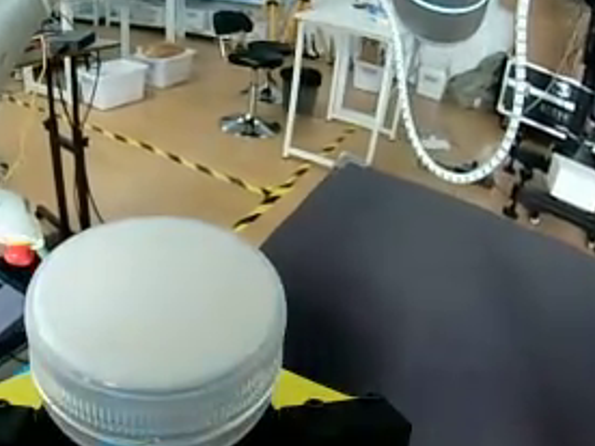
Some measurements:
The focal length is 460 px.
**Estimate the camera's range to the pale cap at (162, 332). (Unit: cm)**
6.4 cm

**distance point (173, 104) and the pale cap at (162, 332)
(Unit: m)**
2.797 m

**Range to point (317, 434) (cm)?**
7.6 cm

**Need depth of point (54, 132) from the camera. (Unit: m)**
1.249 m

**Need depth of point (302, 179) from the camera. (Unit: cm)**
210.8 cm

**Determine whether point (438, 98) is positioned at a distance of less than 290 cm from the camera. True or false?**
False

